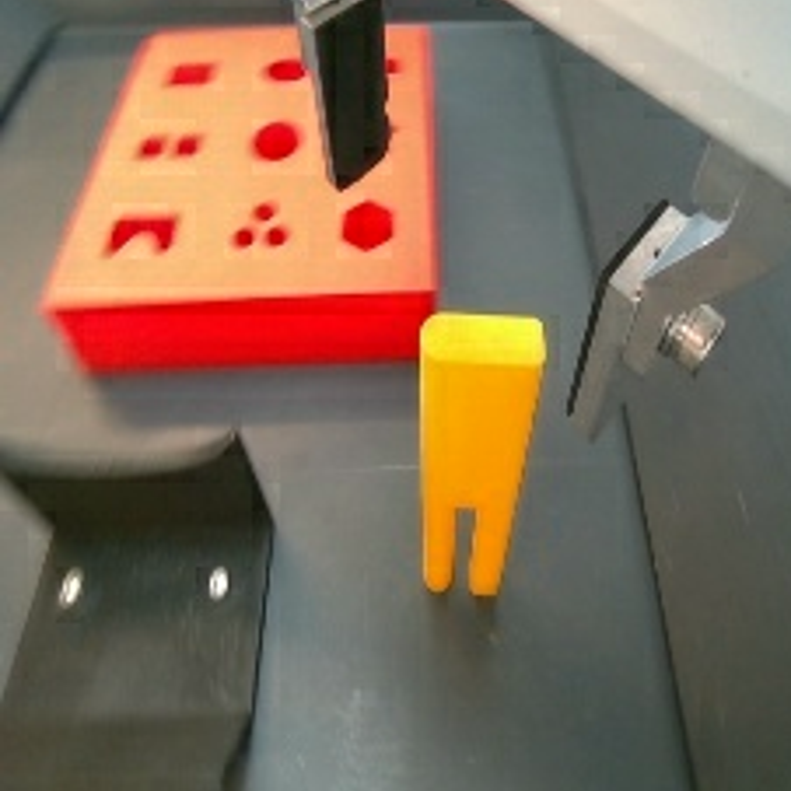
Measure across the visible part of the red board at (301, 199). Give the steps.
Physical size ≈ 22.9 cm
Edges: (82, 199), (432, 199)
Size in the image = 432 - 82 = 350 px
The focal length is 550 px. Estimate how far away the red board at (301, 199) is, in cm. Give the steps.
Depth = focal length × physical size / size in the image = 550 × 22.9 / 350 = 36.0 cm
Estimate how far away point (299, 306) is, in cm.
32.4
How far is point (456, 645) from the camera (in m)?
0.28
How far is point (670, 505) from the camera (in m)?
0.29
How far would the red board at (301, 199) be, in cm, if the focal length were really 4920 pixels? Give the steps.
Depth = focal length × physical size / size in the image = 4920 × 22.9 / 350 = 321.9 cm
